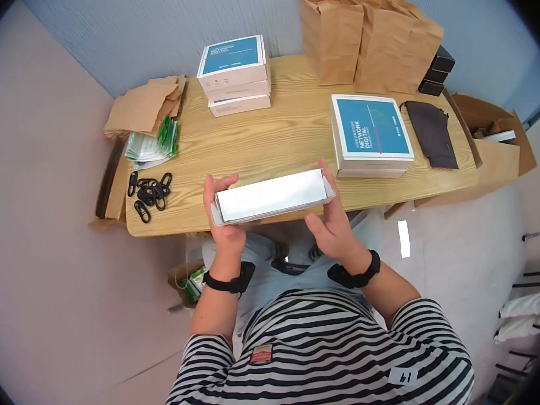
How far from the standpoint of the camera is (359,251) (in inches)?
13.35

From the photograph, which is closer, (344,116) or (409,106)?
(344,116)

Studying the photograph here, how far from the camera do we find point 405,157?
372 mm

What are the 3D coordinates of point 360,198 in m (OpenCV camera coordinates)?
(0.224, -0.009, 0.481)

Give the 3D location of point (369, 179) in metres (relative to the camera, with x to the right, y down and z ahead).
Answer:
(0.245, -0.057, 0.468)

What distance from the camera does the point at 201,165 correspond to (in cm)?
53.5

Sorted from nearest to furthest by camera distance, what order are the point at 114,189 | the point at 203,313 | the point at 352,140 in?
the point at 203,313 → the point at 352,140 → the point at 114,189

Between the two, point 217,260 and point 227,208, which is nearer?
point 227,208

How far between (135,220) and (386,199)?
0.70 meters

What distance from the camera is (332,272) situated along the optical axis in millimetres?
403

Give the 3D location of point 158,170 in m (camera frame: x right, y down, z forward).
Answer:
(-0.332, -0.096, 0.552)

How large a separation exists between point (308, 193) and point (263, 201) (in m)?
0.07

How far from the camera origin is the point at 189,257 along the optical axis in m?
1.25

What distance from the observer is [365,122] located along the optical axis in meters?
0.40

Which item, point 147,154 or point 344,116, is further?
point 147,154

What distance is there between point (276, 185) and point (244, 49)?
41.2cm

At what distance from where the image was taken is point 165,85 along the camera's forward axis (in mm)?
603

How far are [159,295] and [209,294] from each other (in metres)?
0.71

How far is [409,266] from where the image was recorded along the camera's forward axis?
1.13 metres

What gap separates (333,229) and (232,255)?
176 millimetres

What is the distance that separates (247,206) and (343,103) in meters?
0.33

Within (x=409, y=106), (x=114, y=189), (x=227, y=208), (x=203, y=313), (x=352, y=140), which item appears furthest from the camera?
(x=114, y=189)

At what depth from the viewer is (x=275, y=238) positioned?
1160 millimetres
